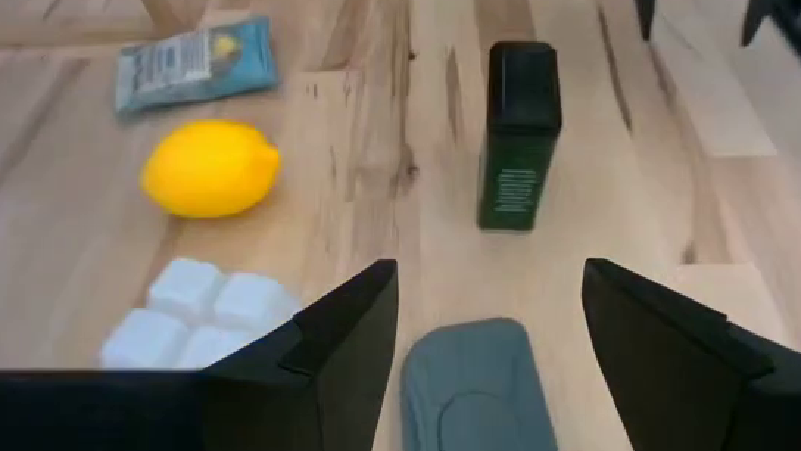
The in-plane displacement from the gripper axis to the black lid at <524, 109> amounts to 2.8 centimetres right and 2.2 centimetres up.
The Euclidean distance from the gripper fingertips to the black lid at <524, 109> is 11.7 centimetres.
